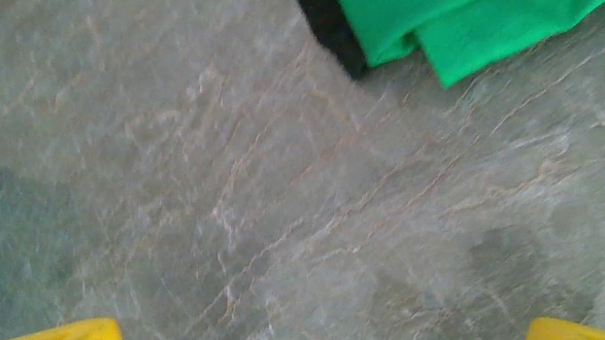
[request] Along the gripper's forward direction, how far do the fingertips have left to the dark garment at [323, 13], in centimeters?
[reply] about 14.8 cm
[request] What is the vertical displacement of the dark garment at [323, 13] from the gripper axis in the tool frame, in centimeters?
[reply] up by 6.2 cm
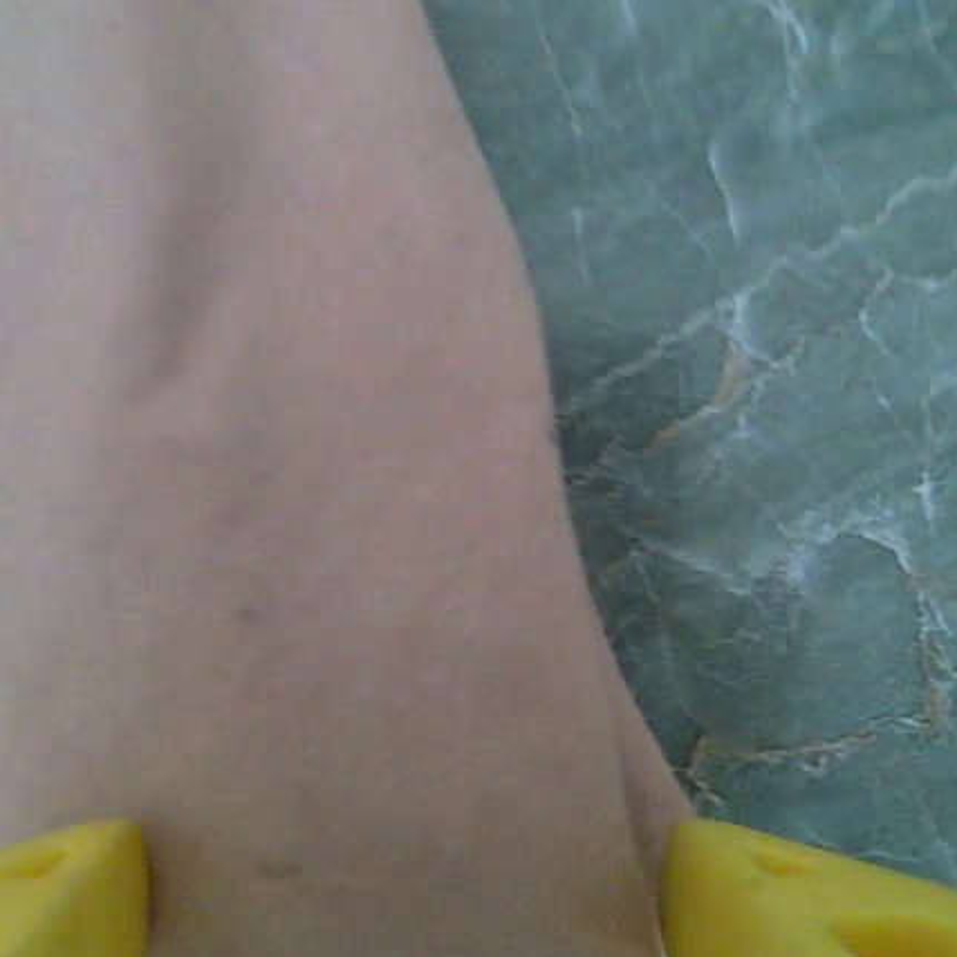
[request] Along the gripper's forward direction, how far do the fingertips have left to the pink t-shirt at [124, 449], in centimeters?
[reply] about 2.8 cm
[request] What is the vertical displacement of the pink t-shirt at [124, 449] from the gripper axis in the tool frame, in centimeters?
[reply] up by 3.6 cm
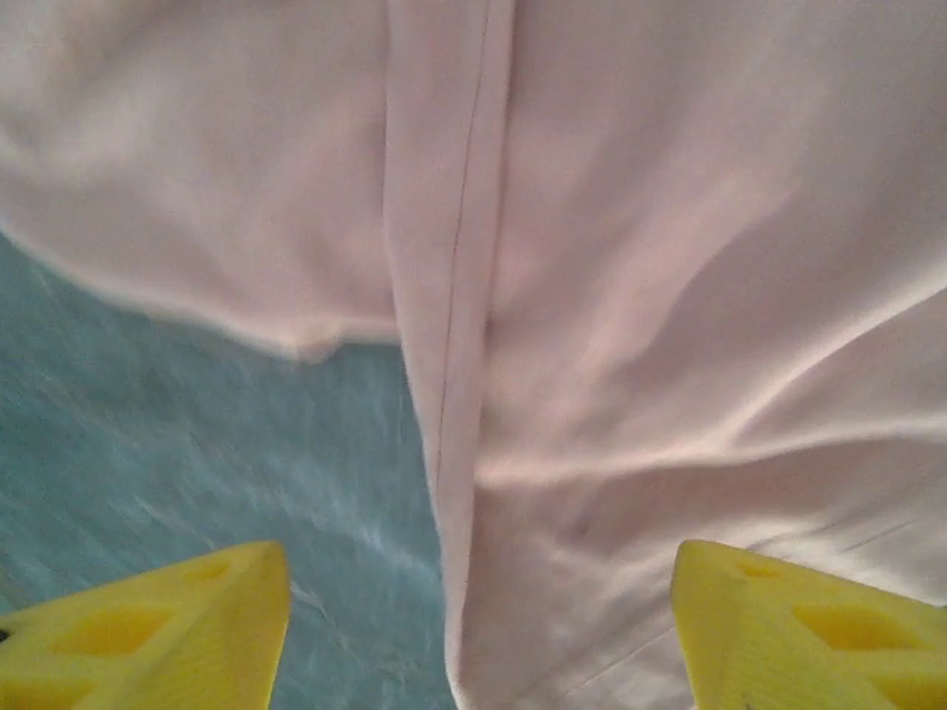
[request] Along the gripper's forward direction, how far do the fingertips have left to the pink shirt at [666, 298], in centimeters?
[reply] about 9.1 cm
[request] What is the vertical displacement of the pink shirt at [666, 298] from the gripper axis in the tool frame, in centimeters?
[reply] up by 1.2 cm
